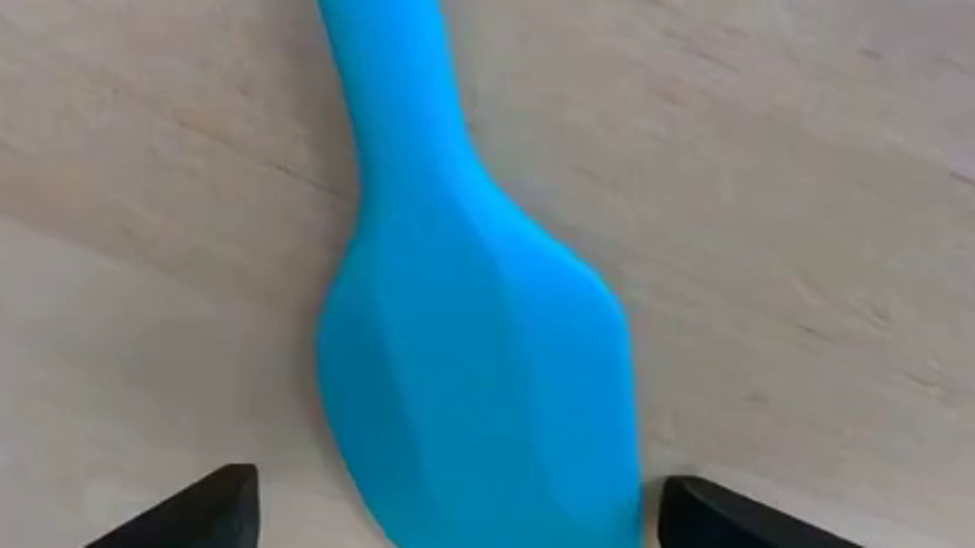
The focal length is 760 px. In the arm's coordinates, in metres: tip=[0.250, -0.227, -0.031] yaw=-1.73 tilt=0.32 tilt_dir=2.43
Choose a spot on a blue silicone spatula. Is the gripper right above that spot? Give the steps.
Blue silicone spatula: at (472, 385)
Going straight down, the gripper lands at: (460, 499)
Error right in the image ≈ 0.001 m
Error up in the image ≈ 0.021 m
Image right, in the arm's axes = (cos(yaw), sin(yaw)) = (cos(-1.73), sin(-1.73)) = (-0.159, -0.987)
Image up, in the arm's axes = (-sin(yaw), cos(yaw)) = (0.987, -0.159)
Move = error right × image right + error up × image up = 0.001 × (-0.159, -0.987) + 0.021 × (0.987, -0.159) = (0.021, -0.004) m
New position = tip + move = (0.250, -0.227) + (0.021, -0.004) = (0.271, -0.231) m
Distance to move = √(0.021² + (-0.004)²) = 0.021 m
Lined up (within 0.02 m)? 0.021 ≥ 0.02, so no
